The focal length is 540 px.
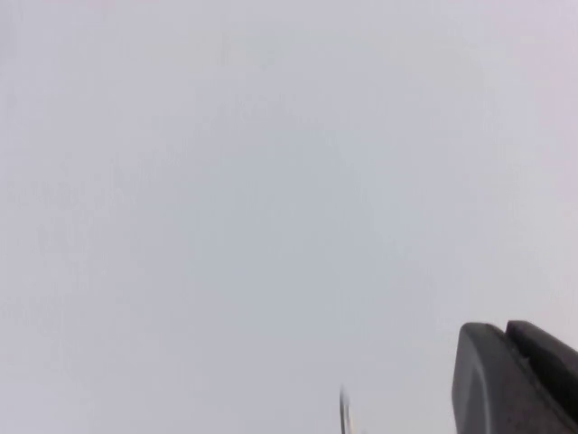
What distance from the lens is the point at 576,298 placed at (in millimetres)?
465

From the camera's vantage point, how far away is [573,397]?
0.085m

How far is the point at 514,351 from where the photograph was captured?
0.096 m

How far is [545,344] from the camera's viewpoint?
99mm

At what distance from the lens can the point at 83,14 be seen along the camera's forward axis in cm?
43.2
